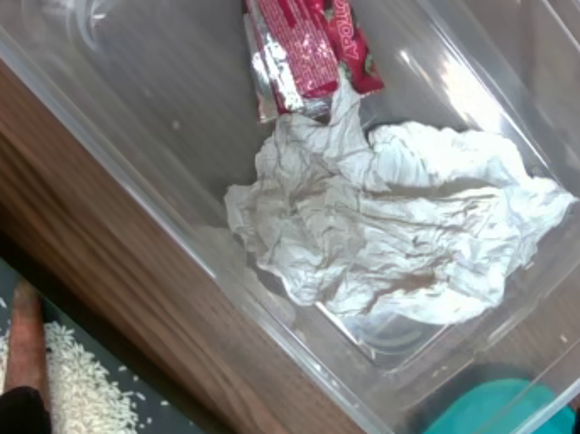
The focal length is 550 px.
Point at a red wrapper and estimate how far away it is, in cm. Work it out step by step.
Position in the image: (305, 36)
Edges: (245, 23), (350, 6)
Size in pixels = sqrt((350 - 245)^2 + (23 - 6)^2) = 106 px
Physical size ≈ 5.4 cm
Depth = focal length * physical size / size in pixels = 550 * 5.4 / 106 = 28.0 cm
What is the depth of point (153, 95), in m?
0.299
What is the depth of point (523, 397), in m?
0.260
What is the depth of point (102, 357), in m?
0.315
